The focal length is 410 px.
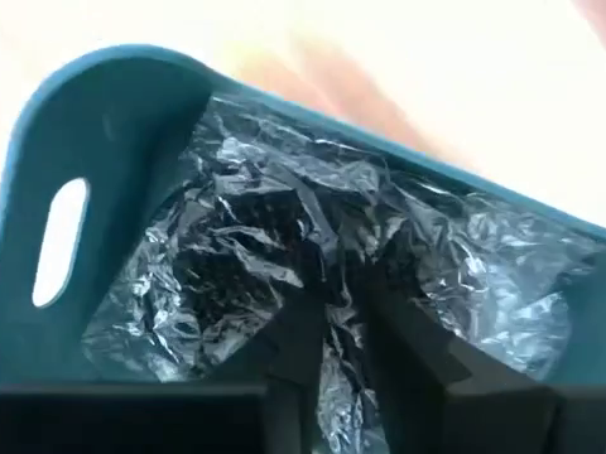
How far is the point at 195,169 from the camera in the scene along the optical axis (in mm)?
100

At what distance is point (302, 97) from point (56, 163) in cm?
7.1

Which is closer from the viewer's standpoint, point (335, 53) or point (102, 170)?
point (102, 170)

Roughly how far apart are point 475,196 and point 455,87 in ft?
0.13

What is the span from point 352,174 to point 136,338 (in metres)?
0.07

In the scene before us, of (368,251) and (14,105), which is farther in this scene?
(14,105)

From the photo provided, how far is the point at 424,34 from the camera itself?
120 millimetres

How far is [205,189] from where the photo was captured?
10.0 cm

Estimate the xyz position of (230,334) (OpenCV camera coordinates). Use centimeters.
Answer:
(-1.8, 2.6, 10.0)

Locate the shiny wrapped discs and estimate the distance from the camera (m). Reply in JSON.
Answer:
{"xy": [227, 252], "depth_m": 0.100}

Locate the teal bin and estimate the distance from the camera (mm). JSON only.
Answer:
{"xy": [66, 139], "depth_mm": 83}

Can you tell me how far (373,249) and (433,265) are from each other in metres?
0.01

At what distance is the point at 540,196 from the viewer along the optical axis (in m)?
0.13

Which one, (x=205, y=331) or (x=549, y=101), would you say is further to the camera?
(x=549, y=101)

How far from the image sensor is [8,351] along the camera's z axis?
0.09 metres

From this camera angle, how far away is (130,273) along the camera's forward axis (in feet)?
0.34

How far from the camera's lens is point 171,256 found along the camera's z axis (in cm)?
10.0

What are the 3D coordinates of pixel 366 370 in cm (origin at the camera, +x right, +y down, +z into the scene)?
(1.5, 3.4, 9.7)

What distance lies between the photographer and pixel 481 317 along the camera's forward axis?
0.331ft
